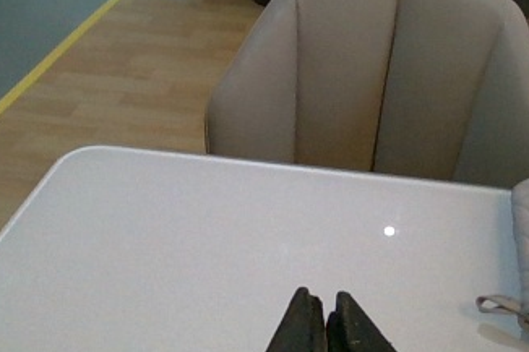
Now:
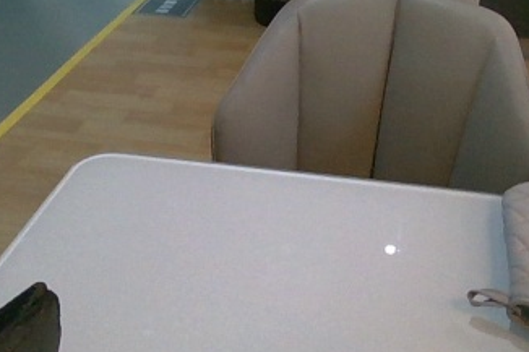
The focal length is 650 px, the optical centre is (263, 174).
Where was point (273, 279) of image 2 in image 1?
[268, 282]
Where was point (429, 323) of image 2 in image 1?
[434, 331]
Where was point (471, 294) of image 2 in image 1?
[480, 300]
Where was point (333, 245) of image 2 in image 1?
[332, 245]
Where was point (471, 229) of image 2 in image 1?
[479, 228]
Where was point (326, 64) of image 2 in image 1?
[326, 49]
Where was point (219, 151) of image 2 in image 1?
[213, 141]
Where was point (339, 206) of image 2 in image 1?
[339, 202]
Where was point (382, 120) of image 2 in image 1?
[383, 109]
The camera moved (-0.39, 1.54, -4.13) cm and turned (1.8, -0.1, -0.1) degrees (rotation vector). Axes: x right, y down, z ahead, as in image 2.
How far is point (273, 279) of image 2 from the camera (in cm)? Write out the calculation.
Match in image 1: (268, 282)
Lens distortion: small
Without the rotation = (268, 282) rotated by (-1.8, 0.1, 0.1) degrees = (269, 303)
Shift in y = 303 - 279 = 24 px
Pixels from centre = 303 - 174 = 129 px
Depth = (focal length × move down - pixels from centre × move ahead) / shift = (650 × 1.54 - 129 × (-4.13)) / 24 = (1001 - (-532.77)) / 24 = 1533.77 / 24 = 63.9 cm
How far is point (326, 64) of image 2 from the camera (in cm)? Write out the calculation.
Match in image 1: (326, 49)
Lens distortion: small
Without the rotation = (326, 49) rotated by (-1.8, 0.1, 0.1) degrees = (327, 70)
Shift in y = 70 - 64 = 6 px, too small to triangulate
Depth by eye ≈ 89.1 cm
